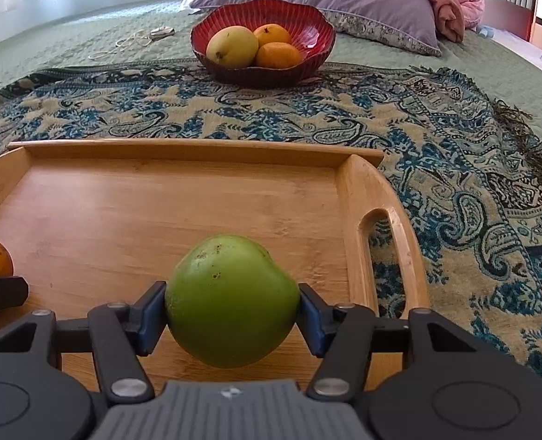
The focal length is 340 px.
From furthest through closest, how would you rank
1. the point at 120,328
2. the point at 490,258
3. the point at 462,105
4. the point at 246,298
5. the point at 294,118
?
1. the point at 462,105
2. the point at 294,118
3. the point at 490,258
4. the point at 246,298
5. the point at 120,328

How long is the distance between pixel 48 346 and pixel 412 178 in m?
0.30

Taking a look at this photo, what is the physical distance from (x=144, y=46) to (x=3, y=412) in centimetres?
77.7

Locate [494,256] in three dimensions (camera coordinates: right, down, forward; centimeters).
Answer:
(17.3, 2.9, 22.5)

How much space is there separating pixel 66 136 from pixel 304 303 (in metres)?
0.36

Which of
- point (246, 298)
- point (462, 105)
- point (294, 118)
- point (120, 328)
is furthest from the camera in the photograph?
point (462, 105)

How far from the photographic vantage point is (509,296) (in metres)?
0.20

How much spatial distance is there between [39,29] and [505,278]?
1.78 meters

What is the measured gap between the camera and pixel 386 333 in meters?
0.09

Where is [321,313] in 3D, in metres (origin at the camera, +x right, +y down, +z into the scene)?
(0.016, 0.028, 0.102)

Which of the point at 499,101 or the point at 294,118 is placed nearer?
the point at 294,118

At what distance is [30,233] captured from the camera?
224 mm

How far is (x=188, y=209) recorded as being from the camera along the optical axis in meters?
0.25

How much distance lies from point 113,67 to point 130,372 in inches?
23.24

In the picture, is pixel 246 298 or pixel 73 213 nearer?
pixel 246 298

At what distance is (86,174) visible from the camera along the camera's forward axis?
0.28 meters

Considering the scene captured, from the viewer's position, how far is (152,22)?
0.87 m

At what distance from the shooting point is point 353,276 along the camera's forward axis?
0.21 m

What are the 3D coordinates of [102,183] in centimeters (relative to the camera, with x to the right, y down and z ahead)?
(-14.2, -3.0, 27.0)

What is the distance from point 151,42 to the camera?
675 millimetres

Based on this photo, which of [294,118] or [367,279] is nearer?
[367,279]

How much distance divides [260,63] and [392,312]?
38.7cm

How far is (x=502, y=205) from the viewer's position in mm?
263
